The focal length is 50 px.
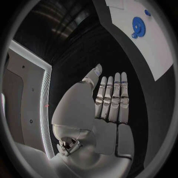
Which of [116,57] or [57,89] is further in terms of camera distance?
[57,89]

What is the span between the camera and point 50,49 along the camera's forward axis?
1.006 meters

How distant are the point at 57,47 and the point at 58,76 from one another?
667 mm

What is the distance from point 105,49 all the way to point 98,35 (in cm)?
36.4

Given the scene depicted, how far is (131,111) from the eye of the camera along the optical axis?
0.384 meters

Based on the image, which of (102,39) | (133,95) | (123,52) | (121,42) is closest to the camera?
(121,42)

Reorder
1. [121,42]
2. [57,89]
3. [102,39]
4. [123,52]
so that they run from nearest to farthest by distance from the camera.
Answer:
1. [121,42]
2. [123,52]
3. [102,39]
4. [57,89]

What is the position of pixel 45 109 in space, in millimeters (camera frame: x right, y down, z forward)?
(-1353, 501, 1139)

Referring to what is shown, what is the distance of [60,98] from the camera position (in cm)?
97.4

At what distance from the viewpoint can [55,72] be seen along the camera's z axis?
1.279 m

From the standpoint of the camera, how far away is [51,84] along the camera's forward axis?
4.194ft

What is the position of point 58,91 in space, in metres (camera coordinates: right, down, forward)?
(-0.731, 0.043, 1.045)

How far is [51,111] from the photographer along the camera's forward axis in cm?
111.4

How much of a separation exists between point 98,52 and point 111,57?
230 mm

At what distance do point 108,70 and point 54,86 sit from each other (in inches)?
51.45

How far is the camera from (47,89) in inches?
50.48

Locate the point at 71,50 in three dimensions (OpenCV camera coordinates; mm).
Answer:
(-445, -734, 1044)

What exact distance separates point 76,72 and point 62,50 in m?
0.873

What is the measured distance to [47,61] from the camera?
4.275 feet

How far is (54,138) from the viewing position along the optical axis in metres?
0.958

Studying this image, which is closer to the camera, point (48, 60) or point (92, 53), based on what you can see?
point (92, 53)

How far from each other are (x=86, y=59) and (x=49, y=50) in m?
1.259

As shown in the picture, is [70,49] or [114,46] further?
[70,49]
